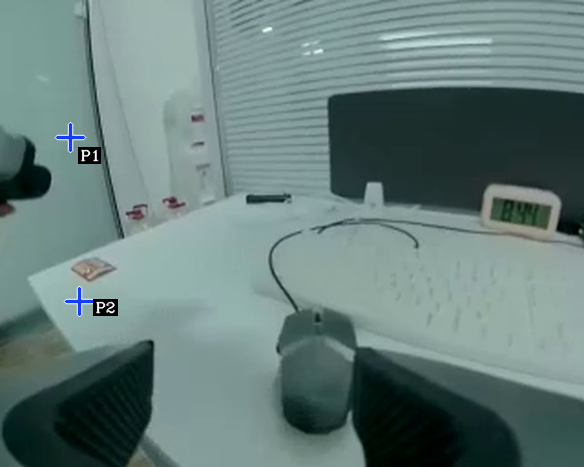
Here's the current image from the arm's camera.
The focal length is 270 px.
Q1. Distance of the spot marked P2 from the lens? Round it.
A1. around 0.30 meters

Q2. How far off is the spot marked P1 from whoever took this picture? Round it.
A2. around 1.09 meters

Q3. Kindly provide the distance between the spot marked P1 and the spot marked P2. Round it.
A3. around 1.30 meters

